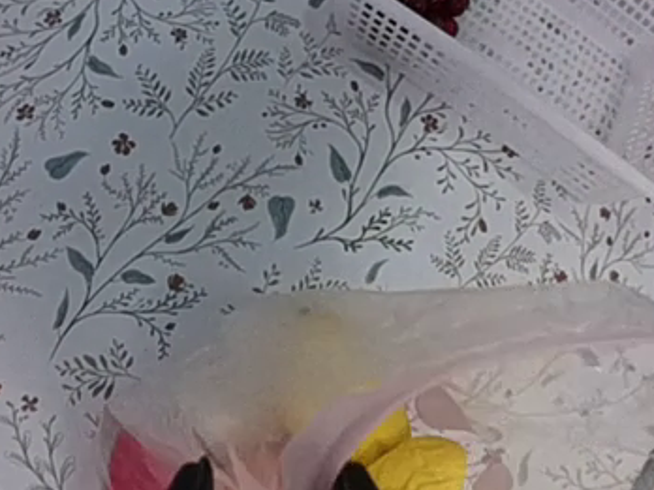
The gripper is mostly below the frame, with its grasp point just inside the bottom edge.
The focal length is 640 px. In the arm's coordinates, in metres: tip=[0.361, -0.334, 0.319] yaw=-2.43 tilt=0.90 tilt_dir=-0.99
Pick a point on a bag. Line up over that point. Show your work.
Bag: at (529, 376)
Going straight down, the gripper lands at: (193, 454)
Error right in the image ≈ 0.231 m
Error up in the image ≈ 0.045 m
Image right, in the arm's axes = (cos(yaw), sin(yaw)) = (cos(-2.43), sin(-2.43)) = (-0.757, -0.653)
Image up, in the arm's axes = (-sin(yaw), cos(yaw)) = (0.653, -0.757)
Move = error right · image right + error up · image up = 0.231 · (-0.757, -0.653) + 0.045 · (0.653, -0.757) = (-0.145, -0.185) m
New position = tip + move = (0.361, -0.334) + (-0.145, -0.185) = (0.216, -0.519) m
Distance to move = √((-0.145)² + (-0.185)²) = 0.235 m
Lined up already (within 0.02 m)? 0.235 ≥ 0.02, so no
